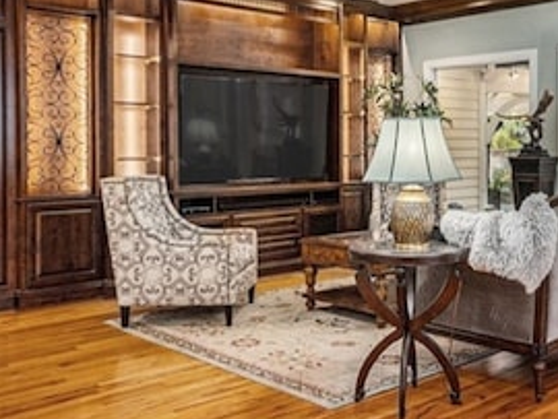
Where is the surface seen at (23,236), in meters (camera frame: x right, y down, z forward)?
(-1.76, 0.17, 5.72)

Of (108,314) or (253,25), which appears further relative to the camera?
(253,25)

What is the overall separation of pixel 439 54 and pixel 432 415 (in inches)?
199

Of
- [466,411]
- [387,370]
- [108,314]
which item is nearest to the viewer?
[466,411]

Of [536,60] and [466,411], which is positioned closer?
[466,411]

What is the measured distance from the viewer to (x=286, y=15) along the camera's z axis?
717 centimetres

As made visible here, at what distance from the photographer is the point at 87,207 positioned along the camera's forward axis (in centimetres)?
596

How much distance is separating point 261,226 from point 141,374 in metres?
2.75

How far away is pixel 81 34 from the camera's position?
5.97 m

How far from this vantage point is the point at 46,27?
5798 millimetres

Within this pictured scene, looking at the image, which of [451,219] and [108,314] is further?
[108,314]

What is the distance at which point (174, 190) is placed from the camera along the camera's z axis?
6179mm

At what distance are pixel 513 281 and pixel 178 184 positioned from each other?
3.61 m

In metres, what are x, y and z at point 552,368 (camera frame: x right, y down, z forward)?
(1.38, 0.81, 3.60)

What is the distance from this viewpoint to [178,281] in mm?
4787

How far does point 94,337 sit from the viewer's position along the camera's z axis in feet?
15.7

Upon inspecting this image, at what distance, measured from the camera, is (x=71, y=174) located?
19.5 feet

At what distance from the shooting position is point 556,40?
242 inches

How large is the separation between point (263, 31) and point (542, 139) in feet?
9.30

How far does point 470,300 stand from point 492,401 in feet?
1.70

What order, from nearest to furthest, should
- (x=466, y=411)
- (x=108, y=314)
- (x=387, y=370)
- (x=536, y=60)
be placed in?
(x=466, y=411)
(x=387, y=370)
(x=108, y=314)
(x=536, y=60)

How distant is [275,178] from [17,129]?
2234 millimetres

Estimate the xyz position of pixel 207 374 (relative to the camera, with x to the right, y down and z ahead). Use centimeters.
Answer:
(-33, 82, 387)
